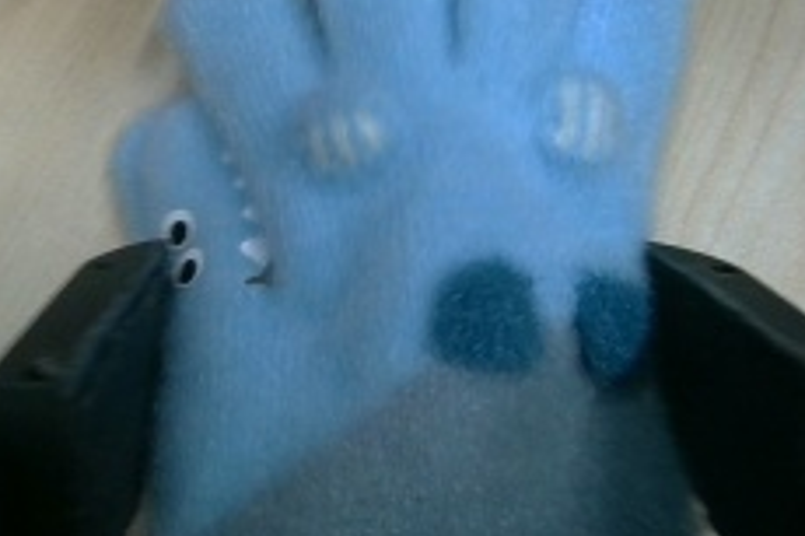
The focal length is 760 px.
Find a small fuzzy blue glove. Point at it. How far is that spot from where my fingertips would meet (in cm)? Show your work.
Where the fingertips would meet: at (401, 299), depth ≈ 11.4 cm
Small fuzzy blue glove: at (421, 495), depth ≈ 7.1 cm
Forward = object depth - fingertip depth = 7.1 - 11.4 = -4.3 cm
Right of the fingertips ≈ -0.2 cm
Down from the fingertips ≈ 1.5 cm
Straight-line distance = √(forward² + right² + down²) = √((-4.3)² + (-0.2)² + 1.5²) = 4.6 cm
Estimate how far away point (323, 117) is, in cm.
8.4
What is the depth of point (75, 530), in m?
0.066
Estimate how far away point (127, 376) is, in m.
0.075
